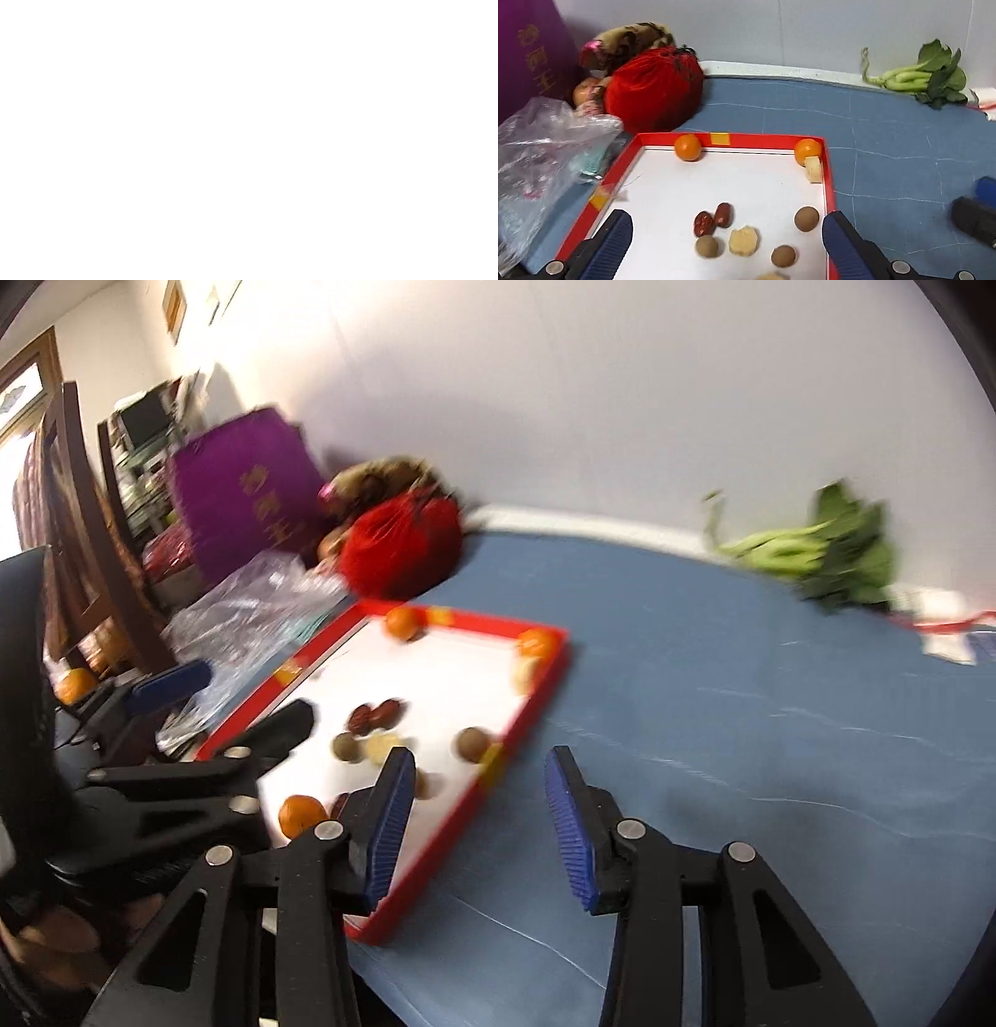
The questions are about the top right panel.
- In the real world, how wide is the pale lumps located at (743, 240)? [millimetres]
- 28 mm
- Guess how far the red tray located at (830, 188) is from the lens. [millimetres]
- 254 mm
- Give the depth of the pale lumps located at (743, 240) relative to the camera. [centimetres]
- 22.9 cm
